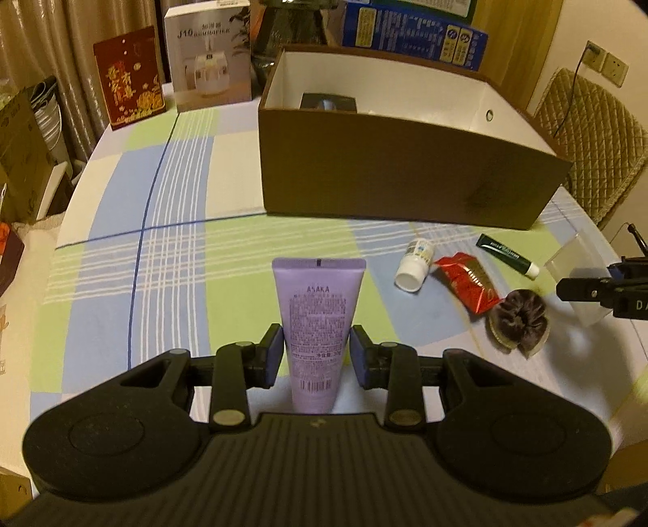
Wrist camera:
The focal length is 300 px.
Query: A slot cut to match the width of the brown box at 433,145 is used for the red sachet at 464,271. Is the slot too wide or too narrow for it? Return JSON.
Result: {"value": "too wide"}
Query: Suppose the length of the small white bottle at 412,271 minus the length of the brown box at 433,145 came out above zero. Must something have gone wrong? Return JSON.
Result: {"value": "yes"}
